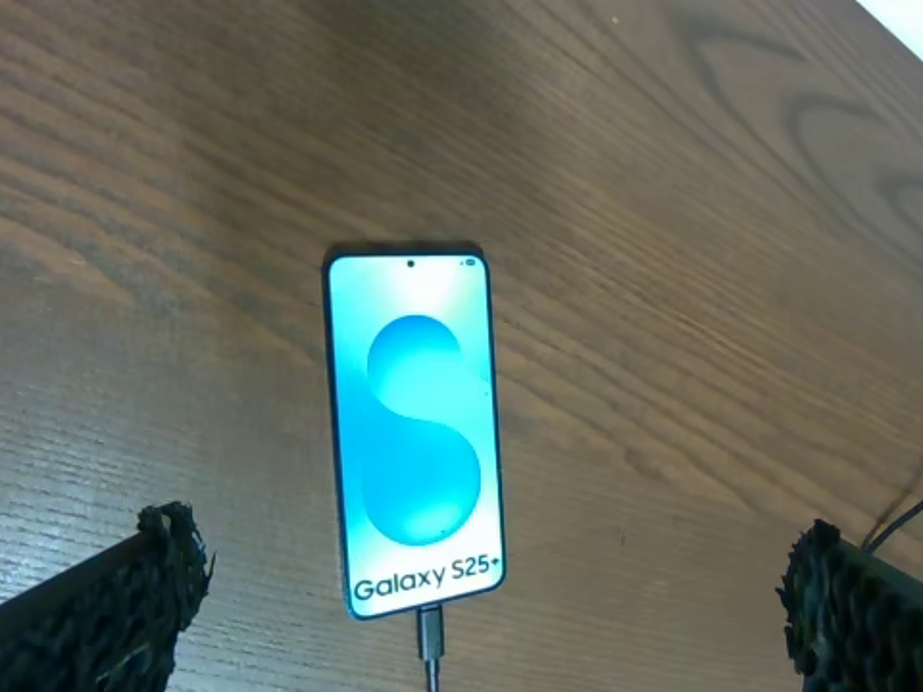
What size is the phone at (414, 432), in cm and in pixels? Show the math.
Physical size ≈ 15.7 cm
Endpoints: (404, 248), (425, 603)
Apparent size = √((425 − 404)² + (603 − 248)²) = 356 px
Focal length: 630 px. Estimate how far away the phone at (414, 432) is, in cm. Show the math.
Depth = focal length × physical size ÷ apparent size = 630 × 15.7 ÷ 356 = 27.8 cm
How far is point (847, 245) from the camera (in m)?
0.41
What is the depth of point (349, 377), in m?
0.26
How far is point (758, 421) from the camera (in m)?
0.38
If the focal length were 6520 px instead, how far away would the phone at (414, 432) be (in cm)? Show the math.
Depth = focal length × physical size ÷ apparent size = 6520 × 15.7 ÷ 356 = 287.5 cm
